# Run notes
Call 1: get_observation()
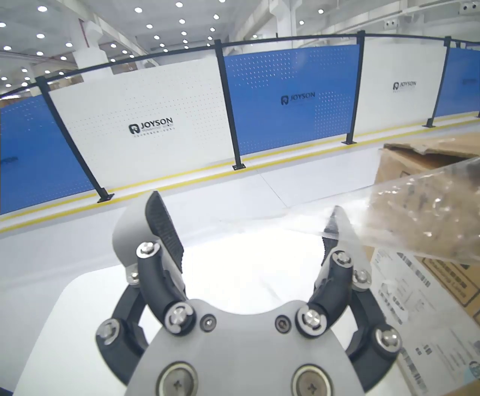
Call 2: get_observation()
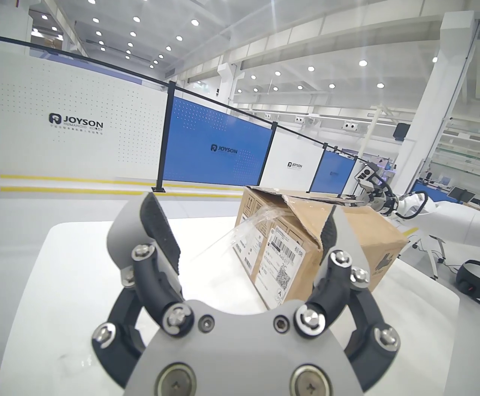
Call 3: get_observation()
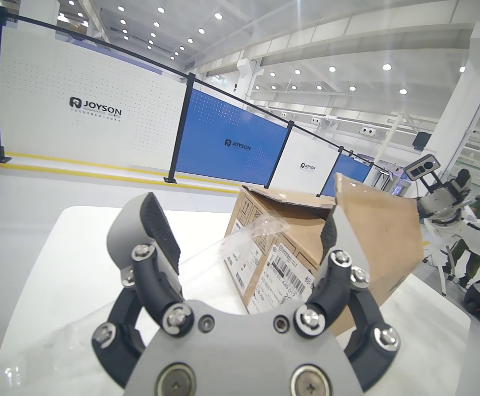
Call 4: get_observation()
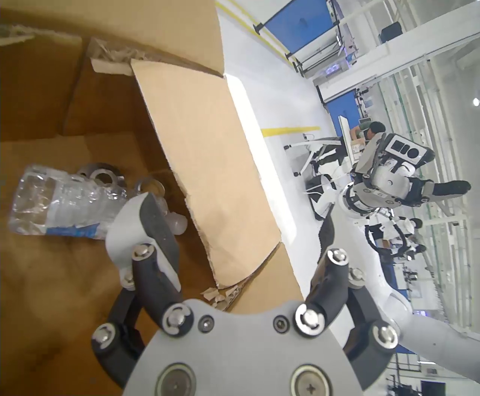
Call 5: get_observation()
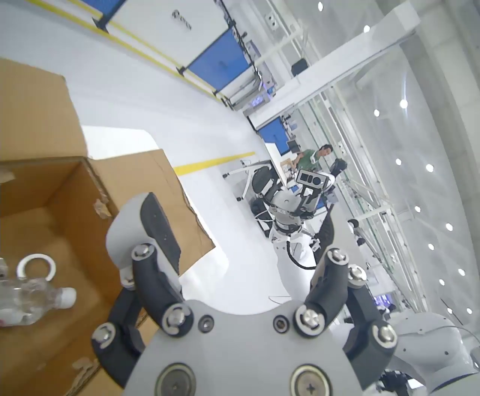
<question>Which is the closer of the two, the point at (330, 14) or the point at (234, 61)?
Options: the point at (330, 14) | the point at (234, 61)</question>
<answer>the point at (234, 61)</answer>
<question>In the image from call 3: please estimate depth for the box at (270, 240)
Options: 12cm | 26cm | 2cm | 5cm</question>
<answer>26cm</answer>
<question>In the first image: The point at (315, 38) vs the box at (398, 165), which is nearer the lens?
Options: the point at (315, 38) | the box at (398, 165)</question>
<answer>the box at (398, 165)</answer>
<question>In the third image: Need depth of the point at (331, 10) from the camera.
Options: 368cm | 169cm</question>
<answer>368cm</answer>
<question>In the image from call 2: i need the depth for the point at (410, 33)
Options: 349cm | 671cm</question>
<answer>349cm</answer>
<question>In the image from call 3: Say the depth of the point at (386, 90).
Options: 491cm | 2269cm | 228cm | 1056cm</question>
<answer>491cm</answer>
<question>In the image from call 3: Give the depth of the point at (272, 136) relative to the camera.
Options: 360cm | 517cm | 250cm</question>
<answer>250cm</answer>
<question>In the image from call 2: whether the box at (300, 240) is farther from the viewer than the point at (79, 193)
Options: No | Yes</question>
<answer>No</answer>
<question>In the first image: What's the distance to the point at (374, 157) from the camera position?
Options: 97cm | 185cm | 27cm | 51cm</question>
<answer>185cm</answer>
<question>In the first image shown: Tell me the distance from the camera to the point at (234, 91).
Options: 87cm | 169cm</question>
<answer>169cm</answer>
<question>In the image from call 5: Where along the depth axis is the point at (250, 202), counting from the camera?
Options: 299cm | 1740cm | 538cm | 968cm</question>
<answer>299cm</answer>
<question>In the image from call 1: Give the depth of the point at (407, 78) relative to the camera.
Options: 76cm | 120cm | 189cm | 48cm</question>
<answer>189cm</answer>
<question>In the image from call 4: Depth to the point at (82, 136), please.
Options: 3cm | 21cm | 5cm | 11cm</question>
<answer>21cm</answer>
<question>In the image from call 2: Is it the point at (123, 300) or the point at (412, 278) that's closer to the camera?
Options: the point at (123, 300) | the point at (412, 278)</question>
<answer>the point at (123, 300)</answer>
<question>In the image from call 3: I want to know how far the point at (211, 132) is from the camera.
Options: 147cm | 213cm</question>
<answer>213cm</answer>
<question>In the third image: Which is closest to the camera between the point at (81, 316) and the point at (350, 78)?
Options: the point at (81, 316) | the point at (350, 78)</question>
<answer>the point at (81, 316)</answer>
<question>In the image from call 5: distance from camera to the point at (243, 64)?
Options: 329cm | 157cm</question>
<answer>329cm</answer>
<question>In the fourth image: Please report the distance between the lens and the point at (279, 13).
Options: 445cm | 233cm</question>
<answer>233cm</answer>
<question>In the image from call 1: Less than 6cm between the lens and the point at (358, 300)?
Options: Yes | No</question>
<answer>No</answer>
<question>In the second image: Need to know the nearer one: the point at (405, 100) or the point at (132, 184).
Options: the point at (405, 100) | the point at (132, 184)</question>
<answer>the point at (132, 184)</answer>
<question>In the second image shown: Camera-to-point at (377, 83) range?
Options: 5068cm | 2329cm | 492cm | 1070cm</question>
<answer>492cm</answer>
